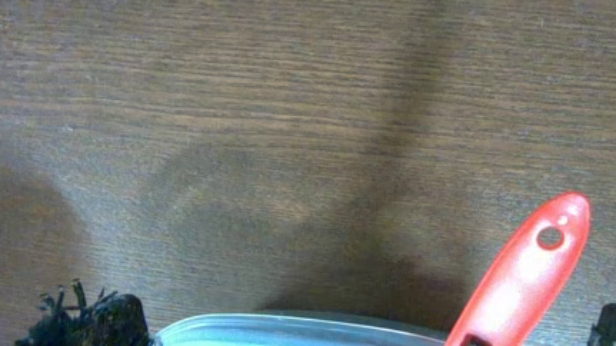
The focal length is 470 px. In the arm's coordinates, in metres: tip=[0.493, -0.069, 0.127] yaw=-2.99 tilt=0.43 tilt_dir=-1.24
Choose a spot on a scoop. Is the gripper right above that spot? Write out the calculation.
Scoop: at (523, 282)
Spot straight below the gripper: (398, 224)
Gap right in the image ≈ 0.038 m
Gap up in the image ≈ -0.001 m
Image right, in the arm's axes = (cos(yaw), sin(yaw)) = (cos(-2.99), sin(-2.99)) = (-0.989, -0.151)
Image up, in the arm's axes = (-sin(yaw), cos(yaw)) = (0.151, -0.989)
Move = gap right × image right + gap up × image up = 0.038 × (-0.989, -0.151) + (-0.001) × (0.151, -0.989) = (-0.038, -0.005) m
Target = tip + move = (0.493, -0.069) + (-0.038, -0.005) = (0.455, -0.074) m
Length of the move = √((-0.038)² + (-0.005)²) = 0.038 m
Lined up (within 0.02 m)? 0.038 ≥ 0.02, so no
